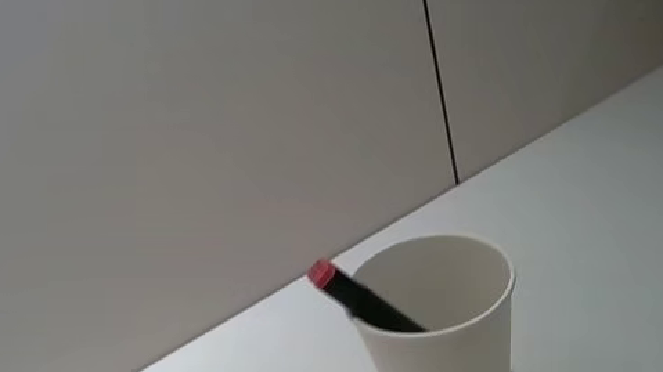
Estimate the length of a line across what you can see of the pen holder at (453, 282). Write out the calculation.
True size ≈ 7.2 cm
Edges: (366, 343), (510, 348)
Size in the image = √((510 - 366)² + (348 - 343)²) = 144 px
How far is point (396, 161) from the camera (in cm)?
54.4
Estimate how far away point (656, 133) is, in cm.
56.9
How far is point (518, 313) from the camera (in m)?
0.403
